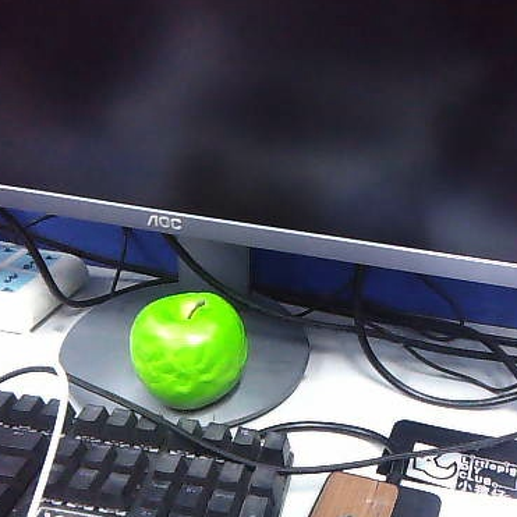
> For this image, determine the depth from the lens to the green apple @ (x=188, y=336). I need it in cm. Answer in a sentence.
The green apple @ (x=188, y=336) has a depth from the camera of 41.5cm.
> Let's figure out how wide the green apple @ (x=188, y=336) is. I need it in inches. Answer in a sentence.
For the green apple @ (x=188, y=336), the width is 3.0in.
